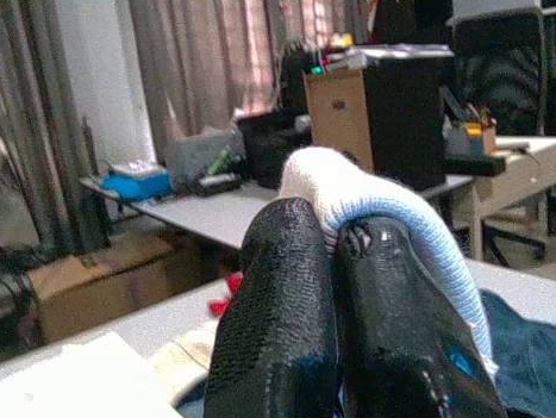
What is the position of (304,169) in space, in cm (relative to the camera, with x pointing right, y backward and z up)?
(0.5, -10.2, 0.8)

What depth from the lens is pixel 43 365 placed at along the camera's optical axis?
2.081ft

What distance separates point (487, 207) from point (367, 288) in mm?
1236

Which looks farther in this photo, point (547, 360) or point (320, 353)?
point (547, 360)

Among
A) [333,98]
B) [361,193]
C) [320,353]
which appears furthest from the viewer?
[333,98]

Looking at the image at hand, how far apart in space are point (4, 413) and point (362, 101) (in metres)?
0.830

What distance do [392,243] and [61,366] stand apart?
2.147 ft

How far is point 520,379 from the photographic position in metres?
0.410

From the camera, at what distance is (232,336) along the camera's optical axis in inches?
2.49

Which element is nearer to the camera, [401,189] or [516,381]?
[401,189]

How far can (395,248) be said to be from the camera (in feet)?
0.242

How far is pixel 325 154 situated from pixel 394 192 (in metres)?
0.025

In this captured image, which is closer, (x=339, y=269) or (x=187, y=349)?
(x=339, y=269)

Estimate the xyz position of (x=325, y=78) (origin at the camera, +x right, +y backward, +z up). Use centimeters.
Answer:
(11.2, -112.5, 30.6)

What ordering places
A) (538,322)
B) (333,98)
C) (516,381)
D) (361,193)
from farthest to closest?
1. (333,98)
2. (538,322)
3. (516,381)
4. (361,193)

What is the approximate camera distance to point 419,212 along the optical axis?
89 mm

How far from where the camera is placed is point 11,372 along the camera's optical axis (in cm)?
65.9

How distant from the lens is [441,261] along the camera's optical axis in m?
0.089

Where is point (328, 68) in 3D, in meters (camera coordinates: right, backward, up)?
(0.116, -1.116, 0.326)

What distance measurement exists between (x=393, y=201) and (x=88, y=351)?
663 mm

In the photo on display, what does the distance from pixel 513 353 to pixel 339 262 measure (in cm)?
45.2

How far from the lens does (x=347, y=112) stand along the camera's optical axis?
1093 millimetres

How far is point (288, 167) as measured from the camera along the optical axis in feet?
0.375
